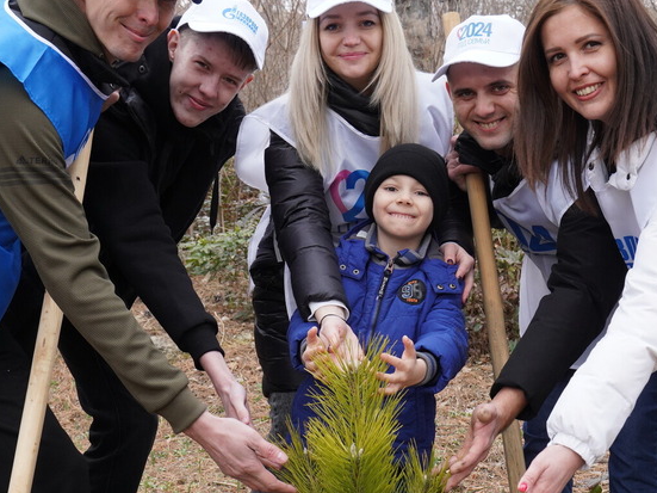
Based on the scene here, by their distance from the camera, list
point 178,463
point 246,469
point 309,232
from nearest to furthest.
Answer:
1. point 246,469
2. point 309,232
3. point 178,463

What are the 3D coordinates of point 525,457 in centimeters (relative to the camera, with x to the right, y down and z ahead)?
(59, 63, 292)

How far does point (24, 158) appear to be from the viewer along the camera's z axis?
2.10 m

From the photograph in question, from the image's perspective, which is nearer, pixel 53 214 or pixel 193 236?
pixel 53 214

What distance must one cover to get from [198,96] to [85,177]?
0.38m

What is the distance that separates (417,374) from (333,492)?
67 cm

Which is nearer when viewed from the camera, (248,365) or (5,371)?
(5,371)

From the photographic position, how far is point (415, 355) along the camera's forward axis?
233 cm

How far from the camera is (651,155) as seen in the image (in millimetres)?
2075

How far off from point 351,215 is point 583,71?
0.92 m

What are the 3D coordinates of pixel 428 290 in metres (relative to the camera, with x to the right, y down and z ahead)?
(0.26, 0.12, 2.61)

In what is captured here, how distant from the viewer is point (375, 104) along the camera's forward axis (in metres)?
2.80

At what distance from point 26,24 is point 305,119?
33.4 inches

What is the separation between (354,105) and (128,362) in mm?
1037

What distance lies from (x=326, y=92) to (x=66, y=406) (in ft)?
13.1

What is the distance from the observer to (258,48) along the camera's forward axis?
2638 mm

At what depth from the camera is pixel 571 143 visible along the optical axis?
2.34m

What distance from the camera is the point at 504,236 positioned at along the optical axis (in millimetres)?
6476

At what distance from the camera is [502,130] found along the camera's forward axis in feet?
8.98

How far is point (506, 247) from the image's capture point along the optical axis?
634cm

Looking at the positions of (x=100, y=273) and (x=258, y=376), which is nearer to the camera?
(x=100, y=273)

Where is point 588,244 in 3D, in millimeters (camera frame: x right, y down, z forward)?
(634, -6, 2406)

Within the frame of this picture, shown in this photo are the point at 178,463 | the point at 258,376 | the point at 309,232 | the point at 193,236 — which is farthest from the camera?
the point at 193,236
